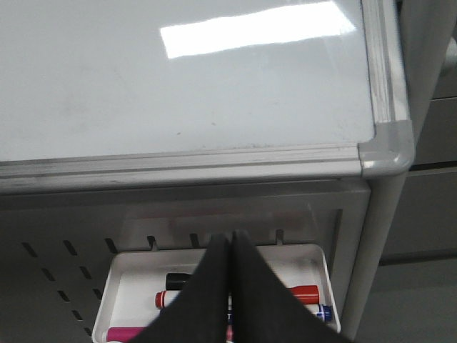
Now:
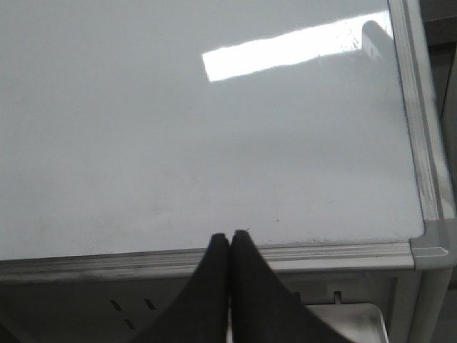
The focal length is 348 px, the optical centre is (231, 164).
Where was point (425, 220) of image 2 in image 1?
[375, 123]
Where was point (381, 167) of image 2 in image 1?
[332, 66]
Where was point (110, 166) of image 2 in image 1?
[11, 56]
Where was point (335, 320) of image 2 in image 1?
[277, 263]
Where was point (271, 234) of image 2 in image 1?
[206, 138]
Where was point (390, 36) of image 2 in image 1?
out of view
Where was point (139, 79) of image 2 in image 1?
out of view
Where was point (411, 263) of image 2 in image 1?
[358, 168]
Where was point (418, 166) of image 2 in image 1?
[372, 64]
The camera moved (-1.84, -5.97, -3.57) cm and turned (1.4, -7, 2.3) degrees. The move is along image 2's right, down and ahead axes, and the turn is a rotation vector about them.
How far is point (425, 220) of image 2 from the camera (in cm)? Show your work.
Same point in image 1: (375, 123)
Lens distortion: small
With the camera's turn undone = (375, 123) rotated by (-1.4, 7, -2.3) degrees = (425, 122)
Parallax in y = 122 − 220 = -98 px
Pixels from centre = 122 − 164 = -42 px
Depth = (focal length × move down − pixels from centre × move ahead) ÷ parallax = (348 × (-5.97) − (-42) × (-3.57)) ÷ (-98) = (-2077.56 − 149.94) ÷ (-98) = -2227.5 ÷ (-98) = 22.7 cm
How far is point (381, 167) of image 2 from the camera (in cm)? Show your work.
Same point in image 1: (332, 66)
Lens distortion: small
With the camera's turn undone = (332, 66) rotated by (-1.4, 7, -2.3) degrees = (375, 66)
Parallax in y = 66 − 167 = -101 px
Pixels from centre = 66 − 164 = -98 px
Depth = (focal length × move down − pixels from centre × move ahead) ÷ parallax = (348 × (-5.97) − (-98) × (-3.57)) ÷ (-101) = (-2077.56 − 349.86) ÷ (-101) = -2427.42 ÷ (-101) = 24.0 cm
